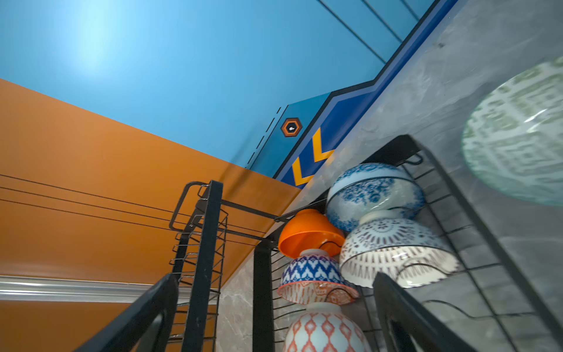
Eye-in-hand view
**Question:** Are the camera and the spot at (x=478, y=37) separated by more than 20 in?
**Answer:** No.

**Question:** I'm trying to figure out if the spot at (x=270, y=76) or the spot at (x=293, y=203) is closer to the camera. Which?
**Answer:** The spot at (x=270, y=76).

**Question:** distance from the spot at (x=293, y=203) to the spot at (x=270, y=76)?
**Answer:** 12.6 in.

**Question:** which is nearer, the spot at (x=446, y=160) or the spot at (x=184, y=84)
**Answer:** The spot at (x=446, y=160).

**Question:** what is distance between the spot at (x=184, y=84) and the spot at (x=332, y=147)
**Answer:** 13.3 in.

